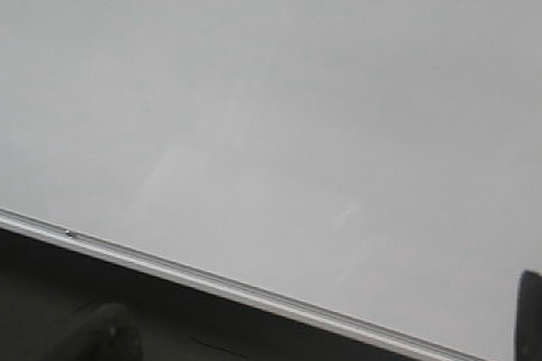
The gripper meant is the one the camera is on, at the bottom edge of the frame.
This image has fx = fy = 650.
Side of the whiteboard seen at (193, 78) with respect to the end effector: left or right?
left
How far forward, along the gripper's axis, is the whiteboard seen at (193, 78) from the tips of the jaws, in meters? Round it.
0.35
